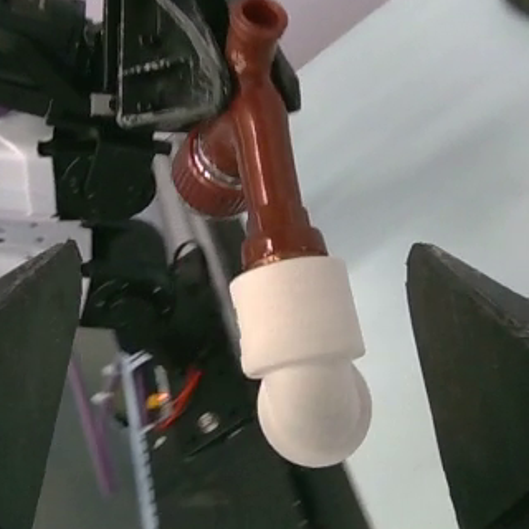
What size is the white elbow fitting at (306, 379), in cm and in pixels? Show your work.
Actual size: about 5.8 cm
Edges: (287, 259), (321, 466)
Size in the image = sqrt((321 - 287)^2 + (466 - 259)^2) = 210 px
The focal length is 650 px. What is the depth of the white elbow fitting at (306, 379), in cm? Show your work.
Depth = focal length * actual size / size in the image = 650 * 5.8 / 210 = 18.0 cm
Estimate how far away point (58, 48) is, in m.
0.351
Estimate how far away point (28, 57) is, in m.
0.345
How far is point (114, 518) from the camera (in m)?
0.520
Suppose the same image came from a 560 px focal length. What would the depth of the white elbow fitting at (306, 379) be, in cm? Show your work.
Depth = focal length * actual size / size in the image = 560 * 5.8 / 210 = 15.5 cm
